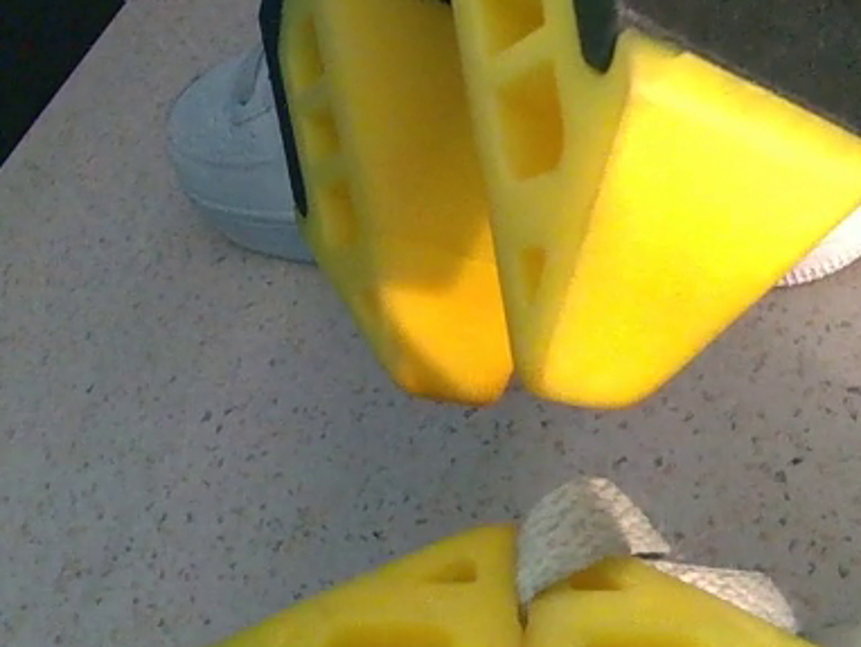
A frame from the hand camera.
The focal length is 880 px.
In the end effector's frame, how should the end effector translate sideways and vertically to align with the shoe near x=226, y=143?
left by 10.7 cm and down by 3.0 cm

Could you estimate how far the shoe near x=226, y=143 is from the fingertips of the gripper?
25.2 cm

